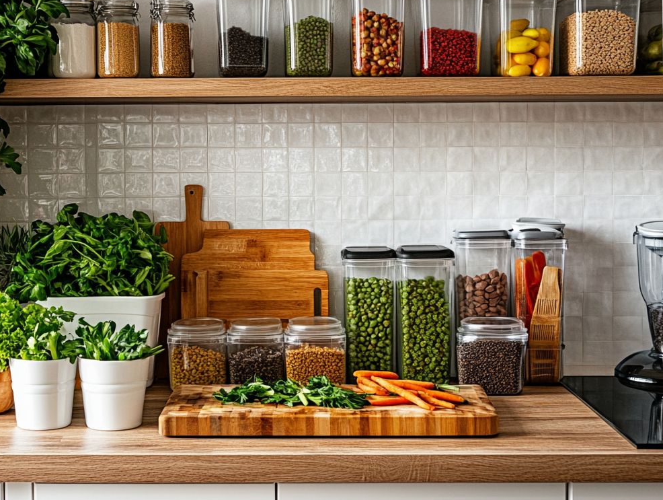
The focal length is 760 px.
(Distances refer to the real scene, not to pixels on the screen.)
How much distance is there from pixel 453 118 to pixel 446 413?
2.79 ft

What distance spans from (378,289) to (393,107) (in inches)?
19.4

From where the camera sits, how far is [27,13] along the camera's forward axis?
1.66 metres

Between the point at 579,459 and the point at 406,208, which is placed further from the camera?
the point at 406,208

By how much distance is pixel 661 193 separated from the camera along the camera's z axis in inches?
79.9

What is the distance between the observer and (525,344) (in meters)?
1.78

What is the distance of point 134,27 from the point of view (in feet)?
5.94

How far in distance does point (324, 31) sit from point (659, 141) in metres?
0.95

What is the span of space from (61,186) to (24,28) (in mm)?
483

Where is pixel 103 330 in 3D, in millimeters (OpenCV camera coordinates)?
(-467, 164, 1570)

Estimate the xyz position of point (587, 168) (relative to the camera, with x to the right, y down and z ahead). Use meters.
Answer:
(0.68, -0.22, 2.02)

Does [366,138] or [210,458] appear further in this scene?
[366,138]

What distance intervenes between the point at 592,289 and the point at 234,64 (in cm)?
110

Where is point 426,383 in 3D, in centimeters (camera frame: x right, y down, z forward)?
(21, 29, 168)

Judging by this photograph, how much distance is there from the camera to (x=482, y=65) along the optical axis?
5.94 ft

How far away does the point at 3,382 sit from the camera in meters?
1.61

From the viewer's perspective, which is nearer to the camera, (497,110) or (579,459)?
(579,459)

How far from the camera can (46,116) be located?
6.55 ft

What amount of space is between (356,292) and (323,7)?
0.68 metres

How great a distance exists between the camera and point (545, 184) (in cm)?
203

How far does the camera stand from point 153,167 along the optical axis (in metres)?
2.01
